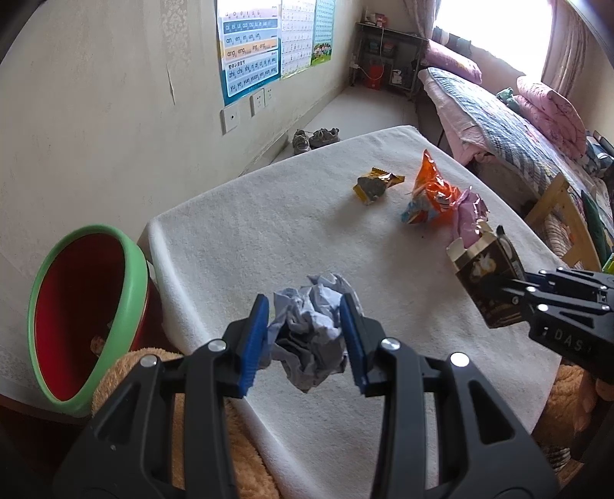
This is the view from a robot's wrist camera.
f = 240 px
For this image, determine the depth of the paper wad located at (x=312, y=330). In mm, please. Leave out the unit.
107

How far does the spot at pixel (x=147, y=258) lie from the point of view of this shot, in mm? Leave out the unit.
239

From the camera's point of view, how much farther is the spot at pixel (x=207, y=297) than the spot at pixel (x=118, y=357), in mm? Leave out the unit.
88

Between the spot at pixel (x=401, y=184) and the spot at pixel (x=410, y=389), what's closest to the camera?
spot at pixel (x=410, y=389)

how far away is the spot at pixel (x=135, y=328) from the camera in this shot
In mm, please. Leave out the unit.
156

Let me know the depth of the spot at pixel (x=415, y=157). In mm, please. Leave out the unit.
393

